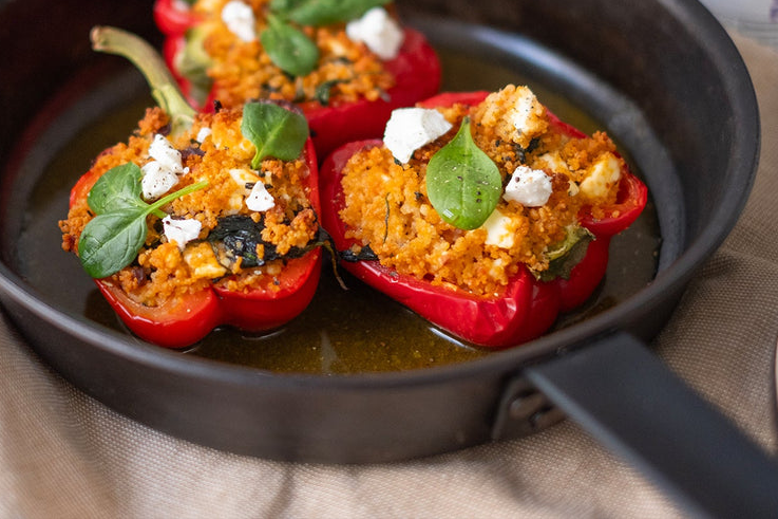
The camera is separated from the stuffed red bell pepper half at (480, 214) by 500 mm.
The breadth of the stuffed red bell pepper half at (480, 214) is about 79 mm.
